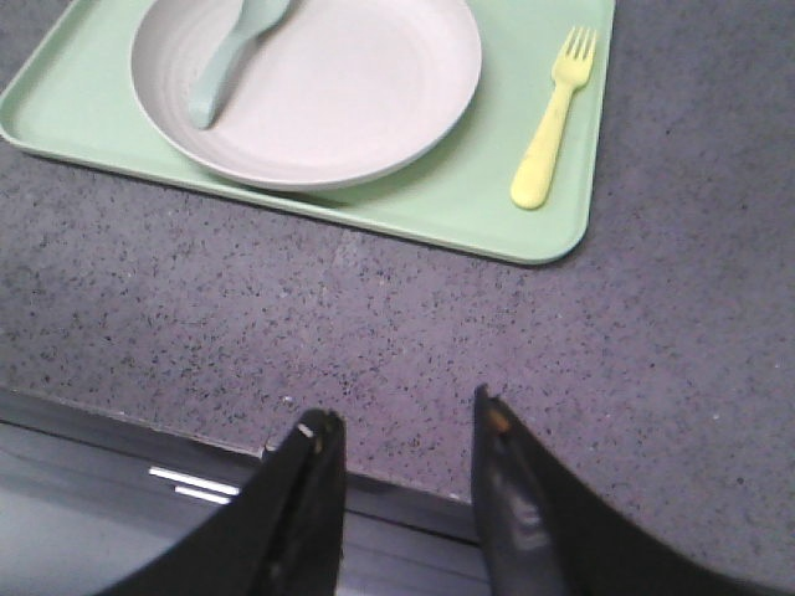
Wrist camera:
Which side would I find the plate at pixel x=357, y=86 on relative to my fingers, left or right?
Left.

fingers to the green tray at pixel x=67, y=108 how far
395 millimeters.

The plate at pixel x=357, y=86 — how far ahead of the fingertips along the approach axis?
345 millimeters.

